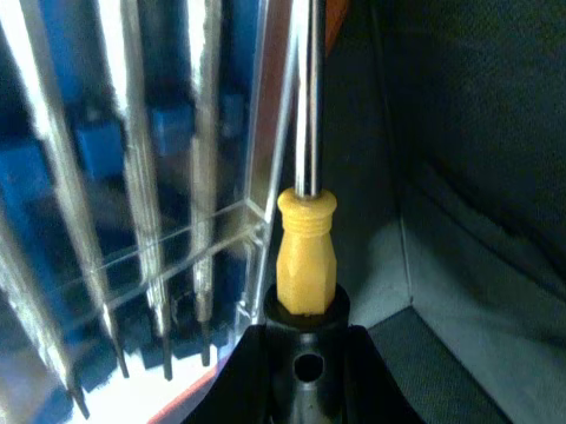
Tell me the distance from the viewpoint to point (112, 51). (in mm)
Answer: Roughly 71 mm.
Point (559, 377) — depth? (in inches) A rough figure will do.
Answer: Roughly 3 in.
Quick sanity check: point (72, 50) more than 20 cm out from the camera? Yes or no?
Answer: No.
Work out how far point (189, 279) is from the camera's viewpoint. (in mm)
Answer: Roughly 100 mm.
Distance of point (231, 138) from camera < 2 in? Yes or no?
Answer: No.
